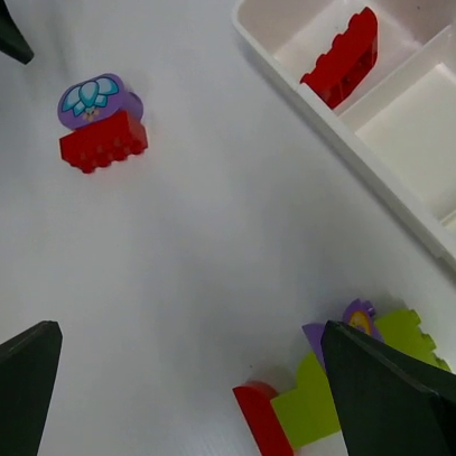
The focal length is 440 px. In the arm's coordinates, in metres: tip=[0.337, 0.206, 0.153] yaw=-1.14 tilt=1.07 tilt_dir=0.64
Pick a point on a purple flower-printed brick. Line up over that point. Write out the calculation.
Purple flower-printed brick: at (96, 99)
Going straight down, the gripper lands at: (277, 340)
Offset right in the picture: about -0.128 m
Offset up in the picture: about 0.189 m
Picture right, in the arm's axes = (cos(yaw), sin(yaw)) = (cos(-1.14), sin(-1.14)) = (0.418, -0.909)
Picture up, in the arm's axes = (-sin(yaw), cos(yaw)) = (0.909, 0.418)
Move = offset right * picture right + offset up * picture up = -0.128 * (0.418, -0.909) + 0.189 * (0.909, 0.418) = (0.118, 0.195) m
New position = tip + move = (0.337, 0.206) + (0.118, 0.195) = (0.455, 0.401) m
Length of the move = sqrt(0.118^2 + 0.195^2) = 0.228 m
Lined up already (within 0.02 m)? 0.228 >= 0.02, so no
